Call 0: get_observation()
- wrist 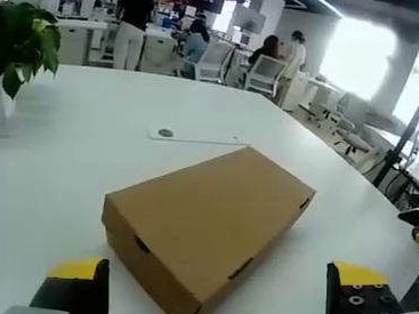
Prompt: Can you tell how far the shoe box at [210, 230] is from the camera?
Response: ~10.0 inches

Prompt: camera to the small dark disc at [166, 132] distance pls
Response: ~24.0 inches

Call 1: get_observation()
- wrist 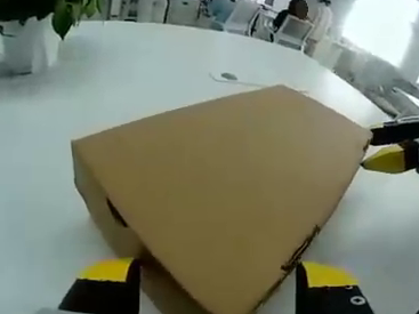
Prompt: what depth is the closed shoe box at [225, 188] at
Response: ~5.0 inches

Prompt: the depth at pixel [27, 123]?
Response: ~11.2 inches

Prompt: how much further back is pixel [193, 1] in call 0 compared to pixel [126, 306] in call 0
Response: ~94.6 inches

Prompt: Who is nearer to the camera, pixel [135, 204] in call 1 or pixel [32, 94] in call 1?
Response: pixel [135, 204] in call 1

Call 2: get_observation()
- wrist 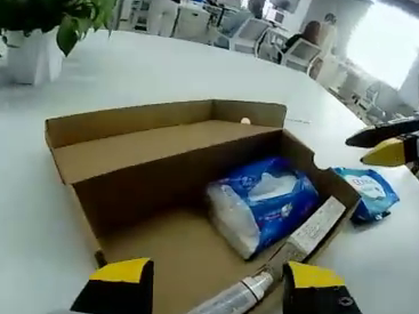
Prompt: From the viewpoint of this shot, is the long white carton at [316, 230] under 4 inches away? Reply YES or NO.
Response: NO

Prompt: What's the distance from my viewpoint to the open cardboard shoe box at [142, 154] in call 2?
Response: ~9.0 inches

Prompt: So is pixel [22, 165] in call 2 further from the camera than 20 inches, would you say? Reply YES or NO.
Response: NO

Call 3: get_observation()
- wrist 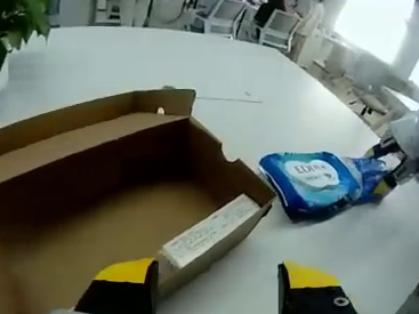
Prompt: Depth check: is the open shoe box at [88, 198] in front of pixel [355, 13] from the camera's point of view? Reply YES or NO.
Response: YES

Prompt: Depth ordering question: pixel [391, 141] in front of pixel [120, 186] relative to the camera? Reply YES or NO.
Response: NO

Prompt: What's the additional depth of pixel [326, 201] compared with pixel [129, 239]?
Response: ~3.0 inches

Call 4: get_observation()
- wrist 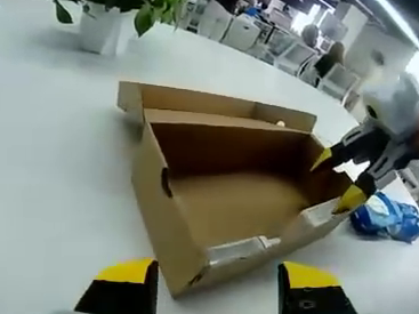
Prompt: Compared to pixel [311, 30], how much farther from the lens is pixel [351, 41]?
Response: ~85.0 inches

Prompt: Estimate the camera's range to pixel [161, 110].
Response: ~14.9 inches

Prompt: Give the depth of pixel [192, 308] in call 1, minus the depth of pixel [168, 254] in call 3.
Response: -4.3 inches

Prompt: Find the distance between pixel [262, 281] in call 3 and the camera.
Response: ~10.2 inches

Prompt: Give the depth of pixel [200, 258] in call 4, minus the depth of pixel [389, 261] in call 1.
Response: -3.1 inches

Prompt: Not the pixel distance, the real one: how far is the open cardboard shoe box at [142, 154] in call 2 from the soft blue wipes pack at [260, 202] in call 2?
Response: ~5.5 inches

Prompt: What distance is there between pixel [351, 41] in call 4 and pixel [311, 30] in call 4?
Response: ~129.2 inches

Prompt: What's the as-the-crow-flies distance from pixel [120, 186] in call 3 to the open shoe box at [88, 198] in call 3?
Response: ~1.8 inches

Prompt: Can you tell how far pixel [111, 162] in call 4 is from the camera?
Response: ~11.7 inches

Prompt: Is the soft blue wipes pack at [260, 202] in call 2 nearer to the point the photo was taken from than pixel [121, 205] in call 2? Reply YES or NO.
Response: NO

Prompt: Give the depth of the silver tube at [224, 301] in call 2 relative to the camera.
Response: ~7.2 inches

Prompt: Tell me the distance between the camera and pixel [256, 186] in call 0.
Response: ~13.8 inches

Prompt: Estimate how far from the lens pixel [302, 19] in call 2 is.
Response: ~173.2 inches

